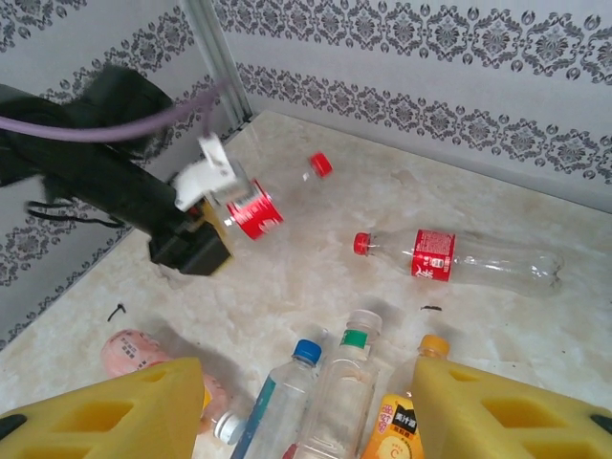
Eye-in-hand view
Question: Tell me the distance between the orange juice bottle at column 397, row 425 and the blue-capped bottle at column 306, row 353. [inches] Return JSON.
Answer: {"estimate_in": 4.9}

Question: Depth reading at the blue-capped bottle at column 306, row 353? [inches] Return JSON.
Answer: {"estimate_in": 17.0}

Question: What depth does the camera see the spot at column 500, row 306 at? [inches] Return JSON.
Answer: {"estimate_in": 17.9}

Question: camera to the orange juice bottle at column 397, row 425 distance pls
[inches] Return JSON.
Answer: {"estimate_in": 13.8}

